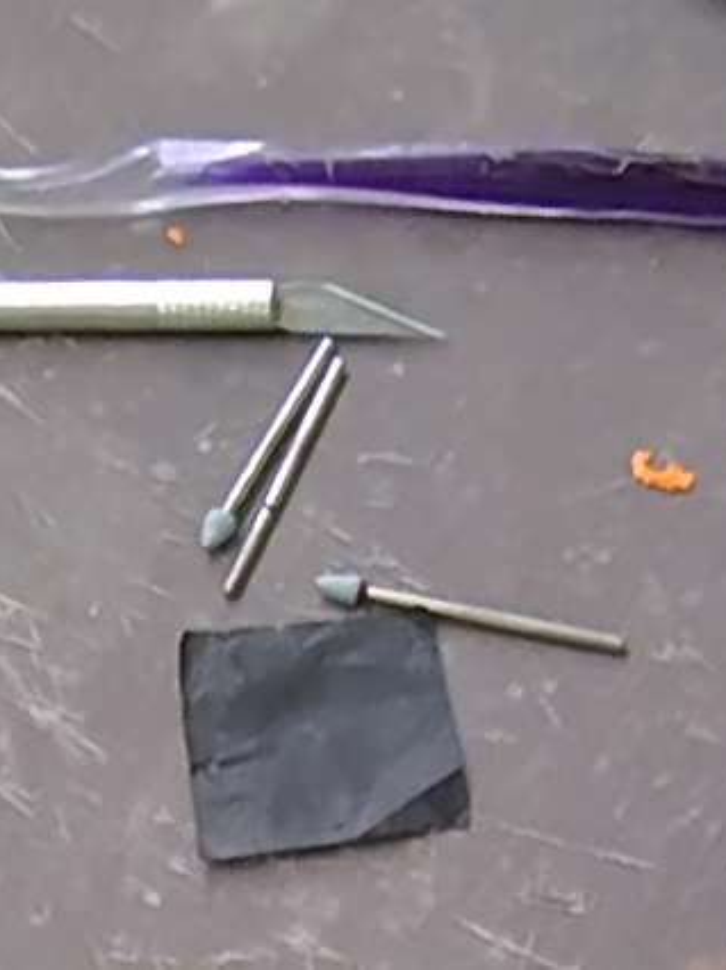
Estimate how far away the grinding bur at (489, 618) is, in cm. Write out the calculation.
Edges: (314, 584), (624, 640)
True size ≈ 4.3 cm
Size in pixels = √((624 - 314)² + (640 - 584)²) = 315 px
Focal length ≈ 1460 px
Distance = focal length × true size / size in pixels = 1460 × 4.3 / 315 = 19.9 cm
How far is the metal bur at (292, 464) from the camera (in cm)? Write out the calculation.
Edges: (343, 359), (227, 599)
True size ≈ 3.9 cm
Size in pixels = √((343 - 227)² + (599 - 359)²) = 267 px
Distance = focal length × true size / size in pixels = 1460 × 3.9 / 267 = 21.3 cm
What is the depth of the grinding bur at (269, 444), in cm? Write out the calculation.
Edges: (326, 337), (205, 551)
True size ≈ 3.7 cm
Size in pixels = √((326 - 205)² + (551 - 337)²) = 246 px
Distance = focal length × true size / size in pixels = 1460 × 3.7 / 246 = 22.0 cm
